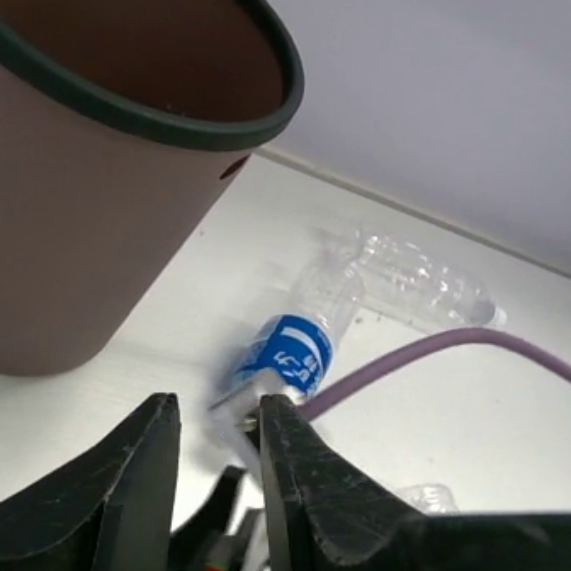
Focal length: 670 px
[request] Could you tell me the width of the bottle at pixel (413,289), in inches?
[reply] Approximately 3 inches.
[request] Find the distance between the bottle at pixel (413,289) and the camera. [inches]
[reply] 28 inches from the camera.
